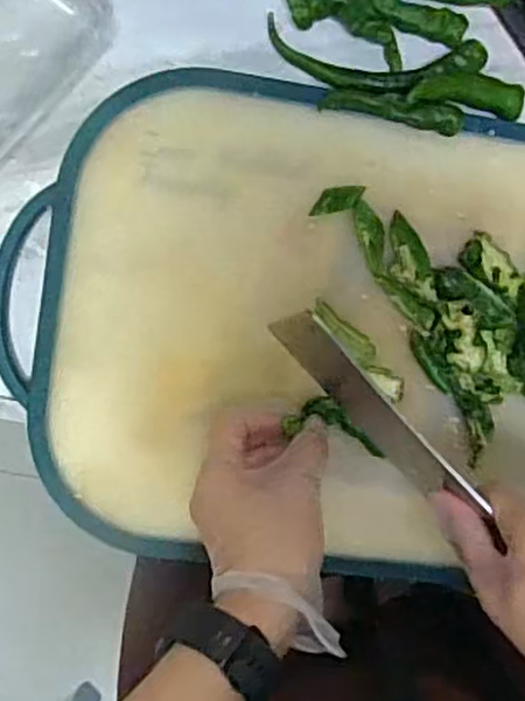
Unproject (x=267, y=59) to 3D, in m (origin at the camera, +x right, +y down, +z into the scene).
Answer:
(0.004, -0.189, 0.497)

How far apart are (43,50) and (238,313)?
0.663ft

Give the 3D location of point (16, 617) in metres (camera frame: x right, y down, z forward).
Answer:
(-0.428, 0.467, 1.411)

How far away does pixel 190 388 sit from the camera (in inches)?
19.29

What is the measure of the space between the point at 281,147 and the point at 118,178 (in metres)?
0.10

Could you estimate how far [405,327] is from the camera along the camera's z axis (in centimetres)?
48.9

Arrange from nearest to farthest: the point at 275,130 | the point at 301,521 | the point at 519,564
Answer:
the point at 519,564, the point at 301,521, the point at 275,130

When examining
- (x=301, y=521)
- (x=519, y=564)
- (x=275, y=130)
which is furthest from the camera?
(x=275, y=130)

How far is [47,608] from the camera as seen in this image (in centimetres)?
141.5

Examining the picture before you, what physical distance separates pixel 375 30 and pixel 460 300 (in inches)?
7.00

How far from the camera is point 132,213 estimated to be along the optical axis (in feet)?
1.58

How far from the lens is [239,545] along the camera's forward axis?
1.360 feet

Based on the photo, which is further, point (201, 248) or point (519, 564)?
point (201, 248)

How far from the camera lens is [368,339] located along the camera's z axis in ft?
1.59

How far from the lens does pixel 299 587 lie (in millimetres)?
400

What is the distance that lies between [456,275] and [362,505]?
161 millimetres

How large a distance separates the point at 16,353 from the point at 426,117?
293 millimetres

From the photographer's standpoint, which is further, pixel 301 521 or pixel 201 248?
pixel 201 248

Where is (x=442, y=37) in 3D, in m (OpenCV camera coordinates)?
(0.117, -0.202, 0.486)

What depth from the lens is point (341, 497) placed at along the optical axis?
50.2 centimetres

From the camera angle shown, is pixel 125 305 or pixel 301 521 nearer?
pixel 301 521

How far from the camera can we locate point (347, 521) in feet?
1.64

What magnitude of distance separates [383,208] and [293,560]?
222mm
